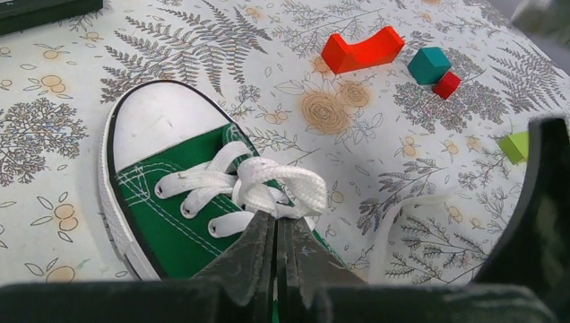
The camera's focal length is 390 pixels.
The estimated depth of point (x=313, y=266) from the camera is 8 centimetres.
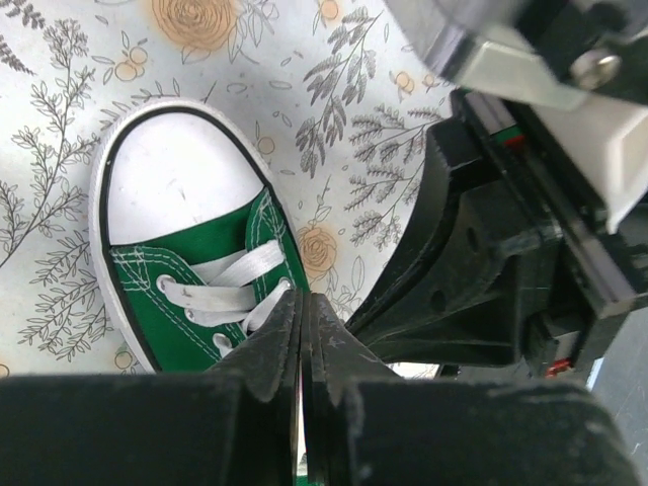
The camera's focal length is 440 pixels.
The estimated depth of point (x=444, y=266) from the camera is 14 centimetres.
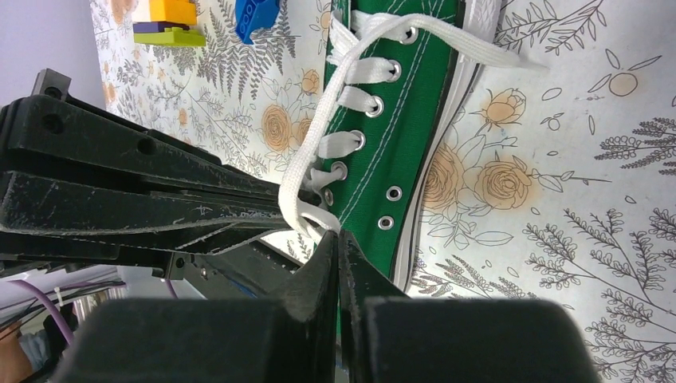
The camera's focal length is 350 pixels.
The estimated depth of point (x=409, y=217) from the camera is 20 centimetres.
